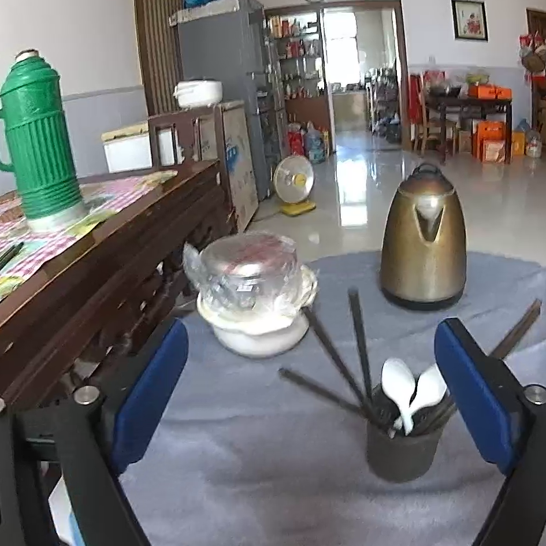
### Length of the brass kettle (longest side), in inches? Leave out the unit.
9.5

### Which has the larger distance to the camera, the grey cloth or the brass kettle?
brass kettle

### Which is farther from the spot the photo was taken from, the white bowl or the dark utensil cup?
white bowl

### What's the as-the-crow-flies distance from the dark utensil cup near x=401, y=445 to the brass kettle near x=423, y=247, in inches? Leave out the unit.
12.9

